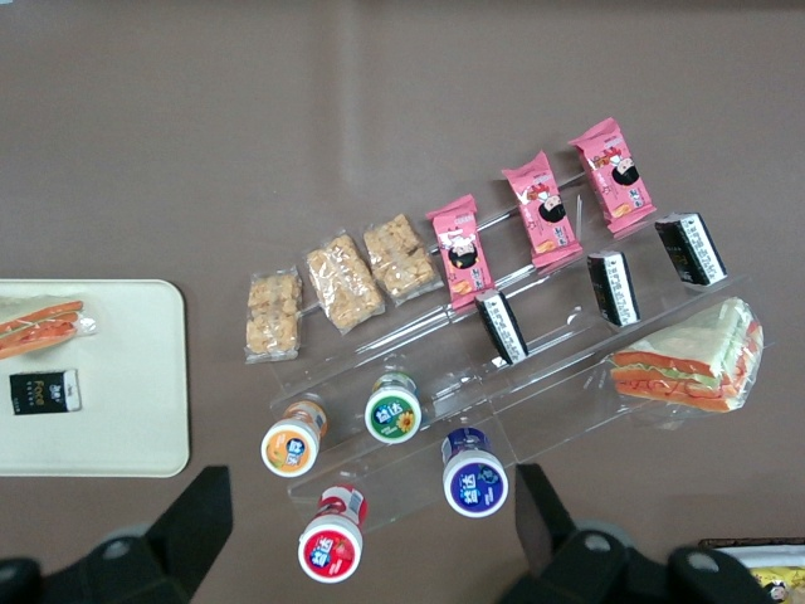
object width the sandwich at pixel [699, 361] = 8.4 cm.
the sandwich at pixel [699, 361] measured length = 12.0 cm.
